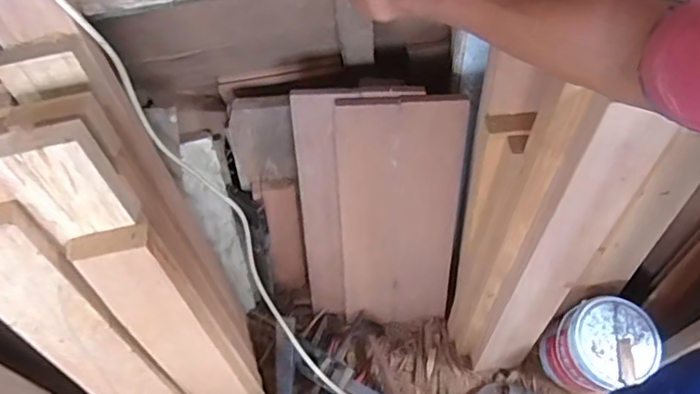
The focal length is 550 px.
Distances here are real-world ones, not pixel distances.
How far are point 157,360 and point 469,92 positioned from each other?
28.19 inches

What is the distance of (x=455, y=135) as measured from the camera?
0.988 metres

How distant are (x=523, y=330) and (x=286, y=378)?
51.6 cm

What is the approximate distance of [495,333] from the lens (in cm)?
111.8

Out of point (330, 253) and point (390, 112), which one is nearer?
point (390, 112)

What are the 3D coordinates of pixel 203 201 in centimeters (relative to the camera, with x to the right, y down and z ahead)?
(-28.5, 1.0, 112.0)

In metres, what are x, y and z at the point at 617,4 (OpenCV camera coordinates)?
(0.193, -0.139, 0.384)

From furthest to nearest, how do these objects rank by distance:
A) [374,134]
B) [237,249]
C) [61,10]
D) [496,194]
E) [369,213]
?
1. [237,249]
2. [369,213]
3. [374,134]
4. [496,194]
5. [61,10]

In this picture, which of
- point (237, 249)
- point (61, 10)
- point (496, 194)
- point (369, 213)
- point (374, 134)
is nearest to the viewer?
point (61, 10)

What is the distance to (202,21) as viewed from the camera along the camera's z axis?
978mm

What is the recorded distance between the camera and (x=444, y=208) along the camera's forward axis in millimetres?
1113

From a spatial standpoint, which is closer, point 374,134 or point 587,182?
point 587,182

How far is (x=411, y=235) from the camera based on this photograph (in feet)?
3.733

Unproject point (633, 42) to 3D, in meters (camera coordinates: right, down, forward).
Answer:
(0.197, -0.108, 0.370)

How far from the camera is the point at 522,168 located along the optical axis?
2.572 ft

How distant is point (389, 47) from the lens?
105.9cm

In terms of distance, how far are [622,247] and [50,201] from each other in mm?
923

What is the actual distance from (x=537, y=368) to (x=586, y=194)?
615mm

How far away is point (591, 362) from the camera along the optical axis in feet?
3.451

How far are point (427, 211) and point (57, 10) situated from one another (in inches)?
27.70

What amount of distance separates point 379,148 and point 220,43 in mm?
344

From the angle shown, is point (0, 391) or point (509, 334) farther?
point (509, 334)

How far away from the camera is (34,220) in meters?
0.660
